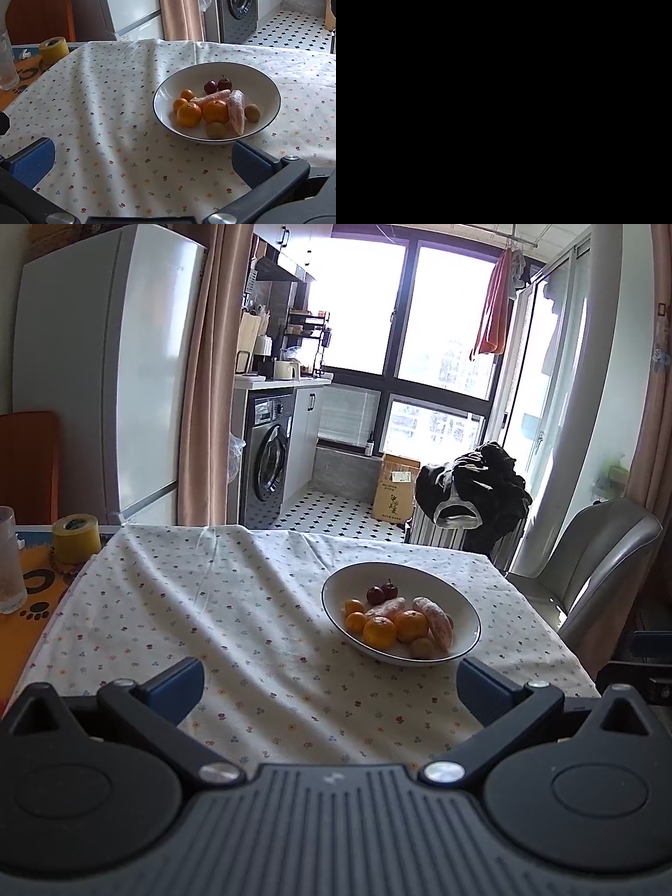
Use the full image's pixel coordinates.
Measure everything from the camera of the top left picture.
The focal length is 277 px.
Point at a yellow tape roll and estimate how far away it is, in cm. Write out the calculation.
Location: (54, 50)
Edge pixels: (40, 55), (67, 45)
Size in the image = sqrt((67 - 40)^2 + (55 - 45)^2) = 29 px
Physical size ≈ 8.0 cm
Distance = focal length * physical size / size in the image = 277 * 8.0 / 29 = 76.4 cm
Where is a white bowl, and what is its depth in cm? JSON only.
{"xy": [263, 85], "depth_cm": 43.8}
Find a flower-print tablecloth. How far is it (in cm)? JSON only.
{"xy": [104, 111], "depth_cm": 51.0}
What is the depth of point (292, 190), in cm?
7.0
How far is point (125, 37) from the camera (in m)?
1.308
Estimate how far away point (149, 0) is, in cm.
136.5
